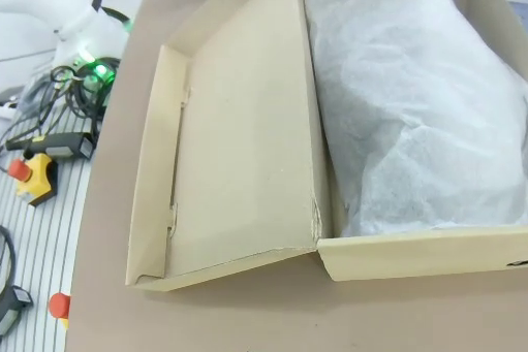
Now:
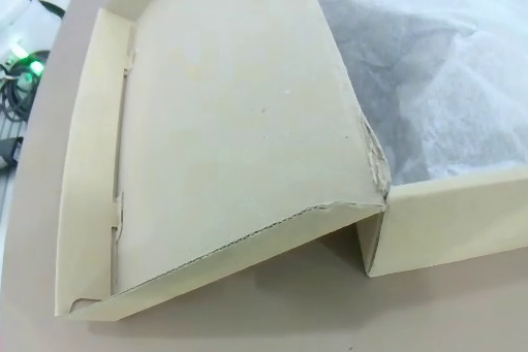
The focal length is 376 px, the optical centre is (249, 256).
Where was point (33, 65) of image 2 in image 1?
[98, 68]
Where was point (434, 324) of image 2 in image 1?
[376, 318]
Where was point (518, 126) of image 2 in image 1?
[428, 199]
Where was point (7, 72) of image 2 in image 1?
[75, 74]
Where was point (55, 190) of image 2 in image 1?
[124, 192]
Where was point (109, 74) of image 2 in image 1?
[169, 106]
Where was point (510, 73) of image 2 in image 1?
[434, 160]
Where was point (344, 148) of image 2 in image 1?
[304, 212]
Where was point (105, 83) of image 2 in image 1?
[167, 113]
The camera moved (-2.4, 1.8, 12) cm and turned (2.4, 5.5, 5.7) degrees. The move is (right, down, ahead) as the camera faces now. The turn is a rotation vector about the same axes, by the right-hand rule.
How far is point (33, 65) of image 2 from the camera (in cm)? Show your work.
Match in image 1: (98, 68)
Lens distortion: too large to triangulate
Depth ≈ 54.5 cm
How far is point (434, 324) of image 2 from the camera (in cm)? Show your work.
Match in image 1: (376, 318)
Lens distortion: too large to triangulate
Depth ≈ 20.7 cm
